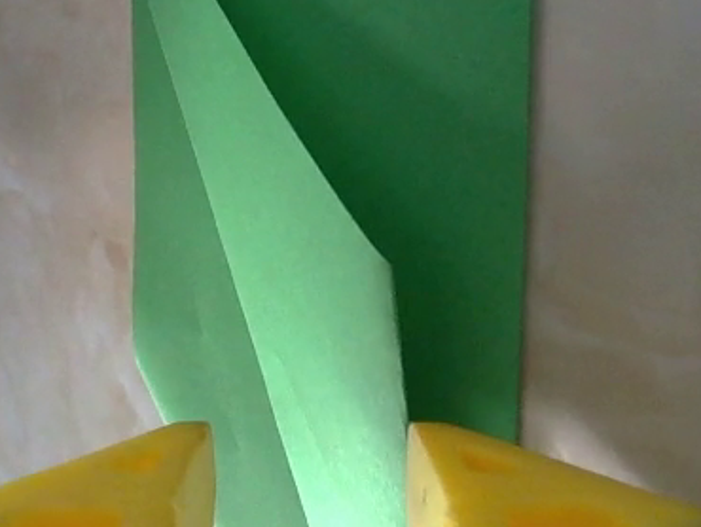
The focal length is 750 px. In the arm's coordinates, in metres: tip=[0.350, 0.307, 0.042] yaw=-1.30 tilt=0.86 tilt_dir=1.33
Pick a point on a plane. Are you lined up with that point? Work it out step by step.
Plane: pixel (326, 171)
Going straight down, the gripper lands at: (442, 401)
Error right in the image: about -0.023 m
Error up in the image: about 0.034 m
Image right, in the arm's axes = (cos(yaw), sin(yaw)) = (cos(-1.30), sin(-1.30)) = (0.267, -0.964)
Image up, in the arm's axes = (-sin(yaw), cos(yaw)) = (0.964, 0.267)
Move = error right * image right + error up * image up = -0.023 * (0.267, -0.964) + 0.034 * (0.964, 0.267) = (0.027, 0.031) m
Goal = tip + move = (0.350, 0.307) + (0.027, 0.031) = (0.377, 0.338) m
Distance to move = sqrt(0.027^2 + 0.031^2) = 0.041 m
Lined up (within 0.02 m)? 0.041 >= 0.02, so no
